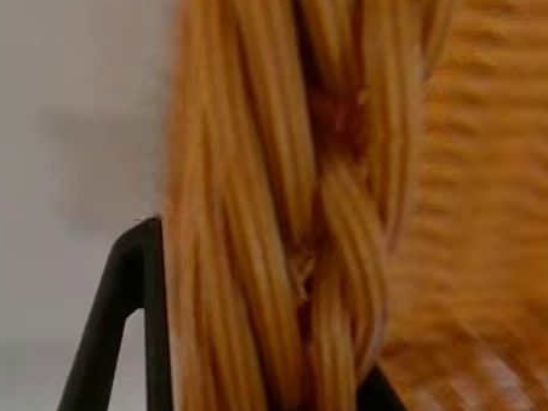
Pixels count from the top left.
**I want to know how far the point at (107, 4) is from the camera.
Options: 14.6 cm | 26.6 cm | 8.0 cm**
14.6 cm

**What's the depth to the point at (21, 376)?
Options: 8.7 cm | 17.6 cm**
17.6 cm

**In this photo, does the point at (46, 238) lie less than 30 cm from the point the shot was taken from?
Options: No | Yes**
Yes

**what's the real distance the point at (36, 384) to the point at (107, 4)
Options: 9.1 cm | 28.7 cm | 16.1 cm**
9.1 cm

